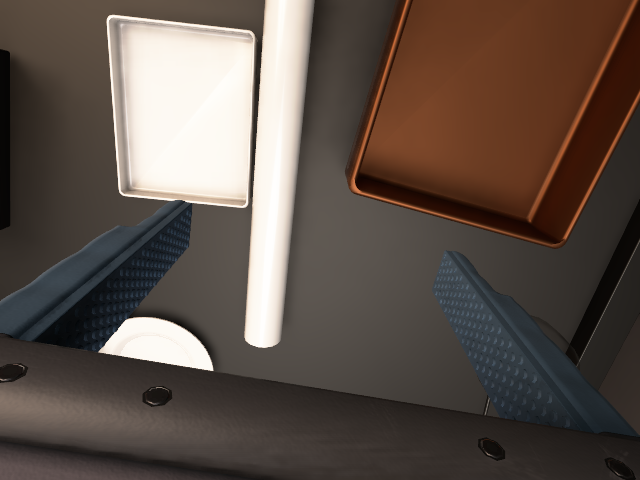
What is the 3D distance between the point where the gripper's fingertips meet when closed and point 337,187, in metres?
0.321

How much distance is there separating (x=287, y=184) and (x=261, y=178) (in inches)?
1.21

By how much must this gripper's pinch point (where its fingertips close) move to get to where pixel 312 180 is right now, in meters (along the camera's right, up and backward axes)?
(-0.008, 0.080, -0.309)

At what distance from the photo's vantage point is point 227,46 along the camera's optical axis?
46.1 cm

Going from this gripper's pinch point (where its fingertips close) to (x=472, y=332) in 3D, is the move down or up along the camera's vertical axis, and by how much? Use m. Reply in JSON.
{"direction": "down", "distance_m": 0.033}

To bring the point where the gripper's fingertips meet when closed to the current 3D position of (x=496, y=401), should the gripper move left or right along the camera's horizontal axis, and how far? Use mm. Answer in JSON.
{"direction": "right", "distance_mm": 61}

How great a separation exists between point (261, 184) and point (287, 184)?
30 mm

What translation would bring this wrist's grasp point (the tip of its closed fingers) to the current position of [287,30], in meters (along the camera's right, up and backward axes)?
(-0.031, 0.217, -0.203)

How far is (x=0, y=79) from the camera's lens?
1.514 ft

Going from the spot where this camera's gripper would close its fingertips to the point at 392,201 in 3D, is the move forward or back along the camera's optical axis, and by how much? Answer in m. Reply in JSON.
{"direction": "forward", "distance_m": 0.235}

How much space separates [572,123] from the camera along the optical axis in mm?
483

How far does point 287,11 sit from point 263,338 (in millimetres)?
387

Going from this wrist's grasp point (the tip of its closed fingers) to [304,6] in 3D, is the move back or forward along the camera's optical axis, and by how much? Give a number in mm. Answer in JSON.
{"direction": "forward", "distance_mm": 201}

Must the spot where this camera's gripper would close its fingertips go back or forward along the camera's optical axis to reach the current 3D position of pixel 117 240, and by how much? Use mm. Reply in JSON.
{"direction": "back", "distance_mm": 65}

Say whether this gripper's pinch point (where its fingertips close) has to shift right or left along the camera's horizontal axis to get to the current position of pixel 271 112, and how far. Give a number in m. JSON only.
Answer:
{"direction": "left", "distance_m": 0.051}

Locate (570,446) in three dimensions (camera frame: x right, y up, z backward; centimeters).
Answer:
(4.7, -3.9, -7.6)

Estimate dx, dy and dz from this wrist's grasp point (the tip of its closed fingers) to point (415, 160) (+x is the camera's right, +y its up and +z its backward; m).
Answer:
(0.120, 0.102, -0.291)

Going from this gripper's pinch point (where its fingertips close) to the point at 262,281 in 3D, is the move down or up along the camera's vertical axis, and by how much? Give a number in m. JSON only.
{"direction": "down", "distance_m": 0.048}

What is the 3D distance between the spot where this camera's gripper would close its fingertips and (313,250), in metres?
0.343

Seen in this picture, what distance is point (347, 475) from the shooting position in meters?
0.061
